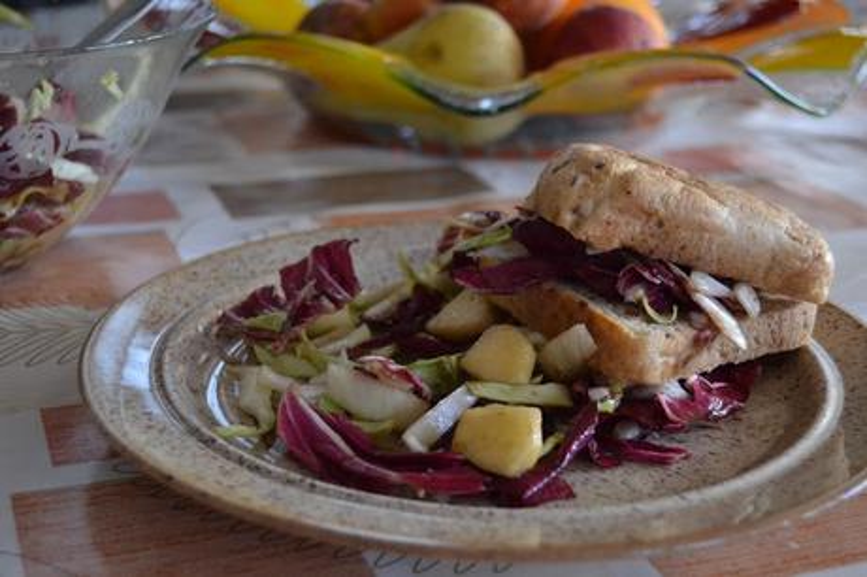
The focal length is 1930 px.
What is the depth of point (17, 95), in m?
0.765
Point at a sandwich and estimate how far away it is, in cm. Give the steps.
Position in the image: (654, 268)
Endpoints: (455, 257), (824, 295)
Size in pixels = √((824 - 455)² + (295 - 257)²) = 371 px
Physical size ≈ 13.3 cm
Depth = focal length · physical size / size in pixels = 1930 · 13.3 / 371 = 69.2 cm
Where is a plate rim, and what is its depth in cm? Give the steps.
Position in the image: (441, 545)
Endpoints: (80, 387), (854, 494)
Size in pixels = √((854 - 80)² + (494 - 387)²) = 781 px
Physical size ≈ 22.8 cm
Depth = focal length · physical size / size in pixels = 1930 · 22.8 / 781 = 56.3 cm
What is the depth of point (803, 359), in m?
0.706
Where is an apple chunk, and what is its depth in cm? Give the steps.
Position in the image: (500, 438)
Endpoints: (455, 434), (541, 442)
Size in pixels = √((541 - 455)² + (442 - 434)²) = 86 px
Physical size ≈ 2.8 cm
Depth = focal length · physical size / size in pixels = 1930 · 2.8 / 86 = 62.8 cm
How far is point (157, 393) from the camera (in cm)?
66.1
